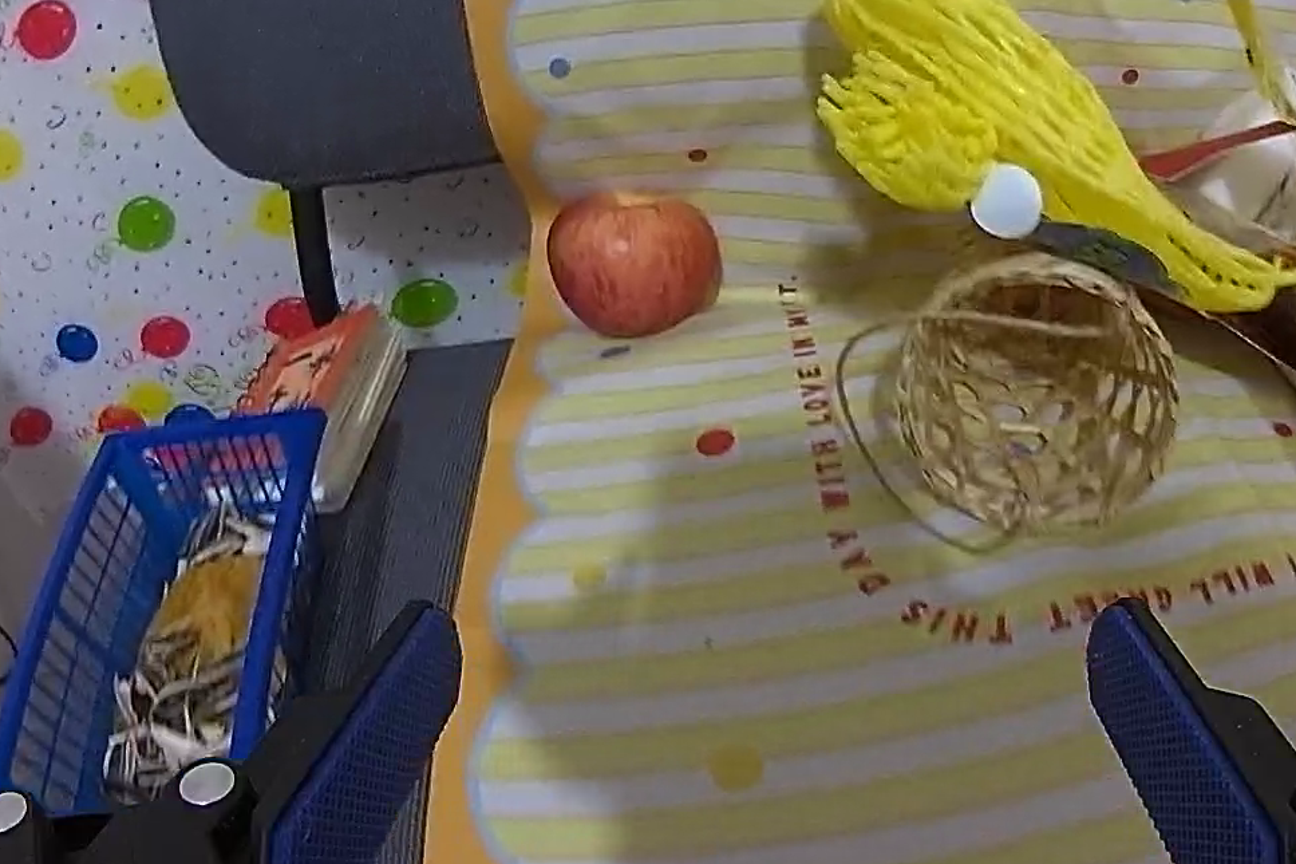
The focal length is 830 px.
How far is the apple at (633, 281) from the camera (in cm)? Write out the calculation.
Physical size ≈ 6.6 cm
Endpoints: (633, 196), (633, 338)
Apparent size = 338 - 196 = 142 px
Depth = focal length · physical size / apparent size = 830 · 6.6 / 142 = 38.6 cm
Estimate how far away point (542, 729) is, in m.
0.236
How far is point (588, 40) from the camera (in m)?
0.345
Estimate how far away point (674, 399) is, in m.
0.350
